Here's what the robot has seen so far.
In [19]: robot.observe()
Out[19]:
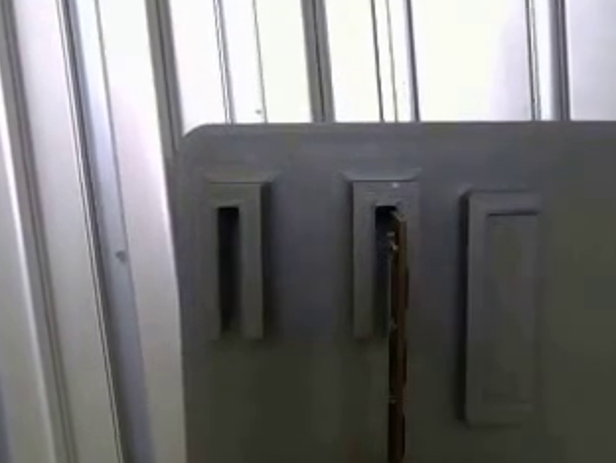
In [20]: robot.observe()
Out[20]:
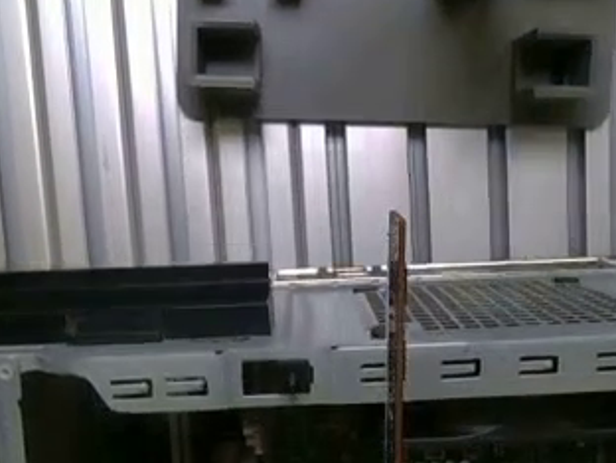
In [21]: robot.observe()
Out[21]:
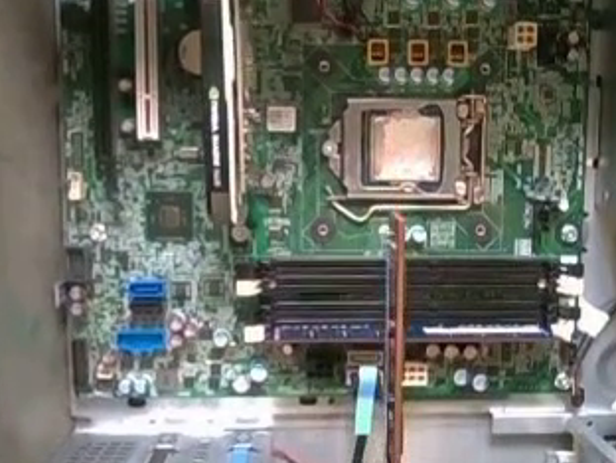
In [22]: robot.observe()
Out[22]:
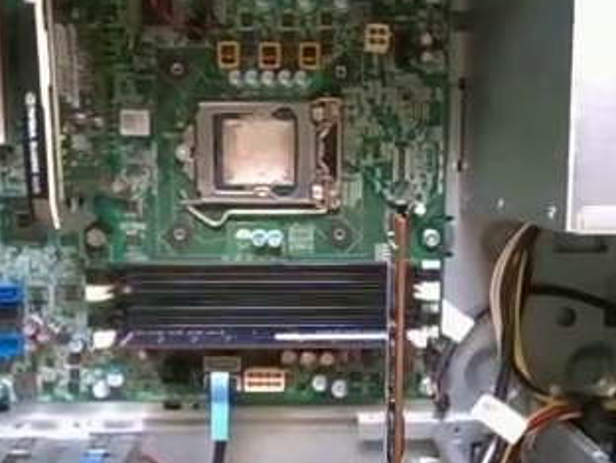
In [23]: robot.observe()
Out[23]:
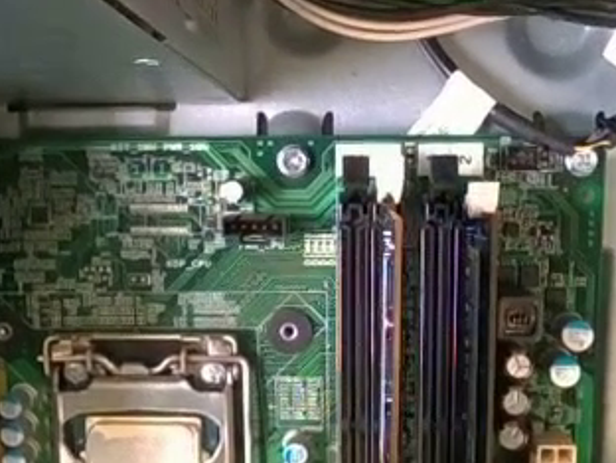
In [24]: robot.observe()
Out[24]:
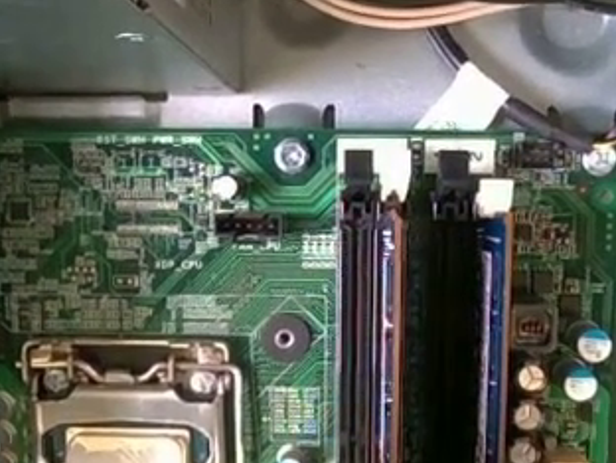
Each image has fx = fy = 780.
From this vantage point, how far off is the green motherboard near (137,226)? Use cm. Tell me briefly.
Close to 18.8 cm.
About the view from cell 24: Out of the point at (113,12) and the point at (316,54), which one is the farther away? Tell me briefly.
The farther one is the point at (316,54).
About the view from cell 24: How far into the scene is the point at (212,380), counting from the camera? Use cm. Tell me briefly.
18.7 cm from the camera.
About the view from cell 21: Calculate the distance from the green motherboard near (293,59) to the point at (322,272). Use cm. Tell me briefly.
Best guess: 9.8 cm.
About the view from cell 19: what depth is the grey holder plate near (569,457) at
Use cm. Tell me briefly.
The camera is 20.1 cm from the grey holder plate near (569,457).
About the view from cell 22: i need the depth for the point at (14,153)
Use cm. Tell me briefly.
Somewhere near 36.4 cm.
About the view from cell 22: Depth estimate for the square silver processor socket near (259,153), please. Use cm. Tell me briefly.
The depth is 36.2 cm.
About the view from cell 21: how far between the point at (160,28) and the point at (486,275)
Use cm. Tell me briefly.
Just about 18.7 cm.
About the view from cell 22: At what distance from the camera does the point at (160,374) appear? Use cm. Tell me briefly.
The depth is 37.2 cm.
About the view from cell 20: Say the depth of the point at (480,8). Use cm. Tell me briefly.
Looks like 37.0 cm.
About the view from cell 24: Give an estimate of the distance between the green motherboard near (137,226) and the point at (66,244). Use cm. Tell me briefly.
About 1.8 cm, straight-line.
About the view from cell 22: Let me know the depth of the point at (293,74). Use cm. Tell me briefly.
About 36.3 cm.
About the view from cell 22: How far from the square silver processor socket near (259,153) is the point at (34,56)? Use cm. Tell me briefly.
10.8 cm or so.
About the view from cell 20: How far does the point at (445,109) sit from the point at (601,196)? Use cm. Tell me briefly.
Around 8.9 cm, point to point.
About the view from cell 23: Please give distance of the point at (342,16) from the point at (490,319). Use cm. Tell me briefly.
~8.1 cm
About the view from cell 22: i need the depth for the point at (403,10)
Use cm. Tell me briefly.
Depth: 36.3 cm.
